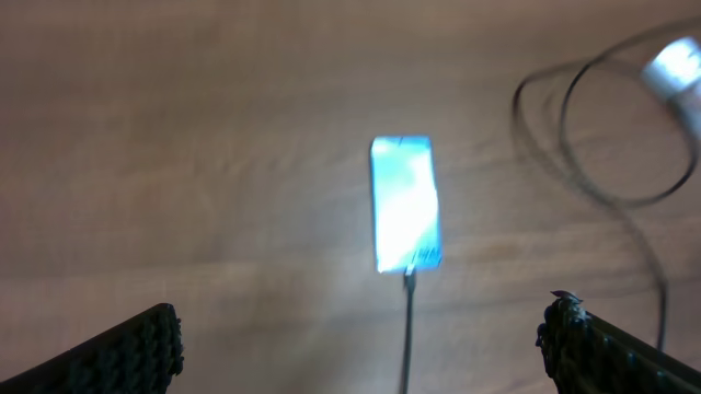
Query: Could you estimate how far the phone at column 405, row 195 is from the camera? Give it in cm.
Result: 42.9 centimeters.
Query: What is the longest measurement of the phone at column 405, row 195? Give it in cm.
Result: 16.3 centimeters.
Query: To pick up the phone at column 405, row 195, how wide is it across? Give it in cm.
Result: 7.7 centimeters.
